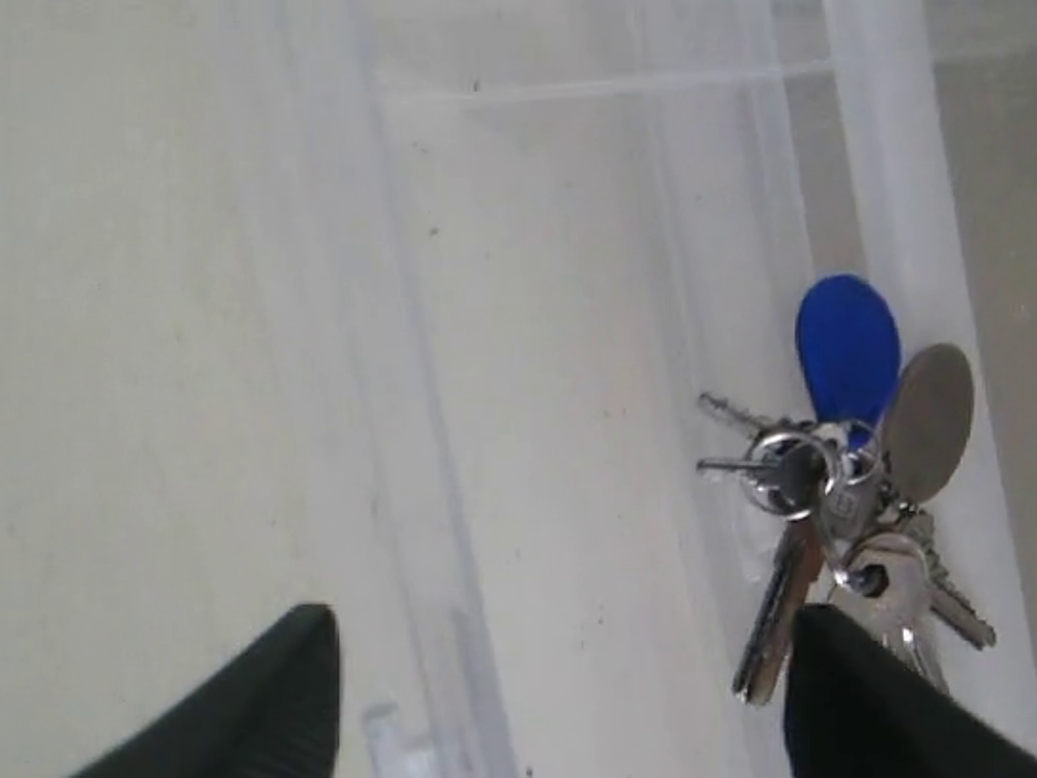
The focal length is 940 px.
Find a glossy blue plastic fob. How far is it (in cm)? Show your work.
Pixel: (849, 344)
Opposite edges: (848, 275), (848, 420)
Apparent size = 420 - 275 = 145 px
Physical size: about 3.4 cm
Depth = focal length * physical size / apparent size = 940 * 3.4 / 145 = 22.0 cm
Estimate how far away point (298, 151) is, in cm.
24.8
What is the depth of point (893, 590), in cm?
22.4
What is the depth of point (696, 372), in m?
0.303
